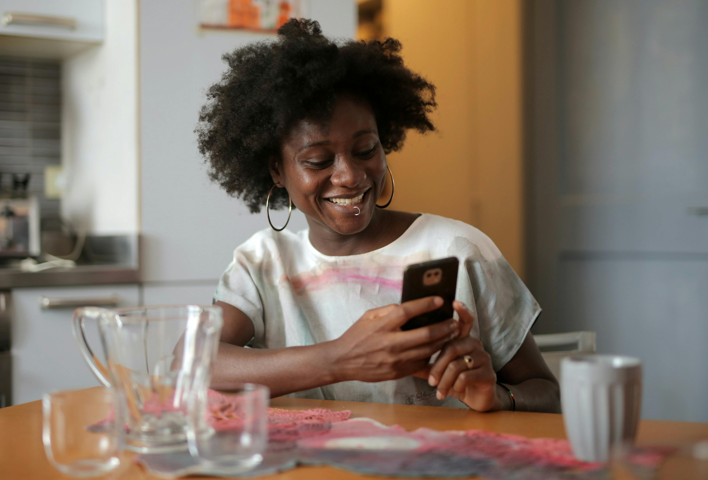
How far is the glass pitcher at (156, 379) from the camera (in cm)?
79.1
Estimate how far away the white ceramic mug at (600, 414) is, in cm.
70.0
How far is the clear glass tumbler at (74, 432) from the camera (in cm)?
68.2
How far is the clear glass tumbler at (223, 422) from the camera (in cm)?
69.6
